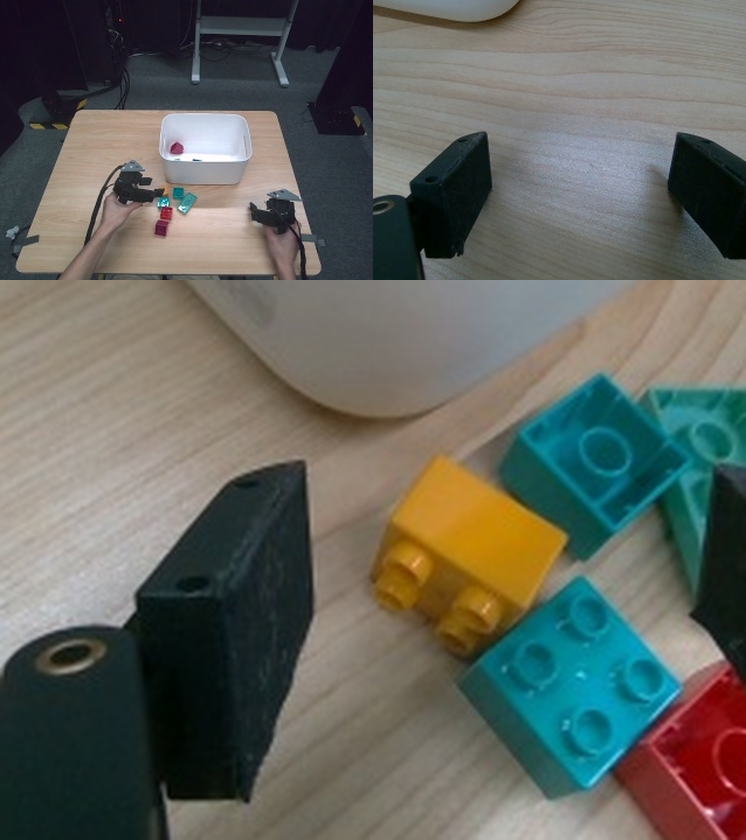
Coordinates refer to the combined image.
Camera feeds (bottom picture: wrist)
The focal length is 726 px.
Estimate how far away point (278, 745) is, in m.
0.143
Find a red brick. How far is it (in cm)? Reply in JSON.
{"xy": [720, 768], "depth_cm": 14.6}
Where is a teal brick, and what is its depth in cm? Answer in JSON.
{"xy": [570, 684], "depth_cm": 14.4}
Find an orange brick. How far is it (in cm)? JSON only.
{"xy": [474, 544], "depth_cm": 13.9}
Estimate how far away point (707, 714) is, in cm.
14.8
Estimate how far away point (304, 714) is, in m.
0.147
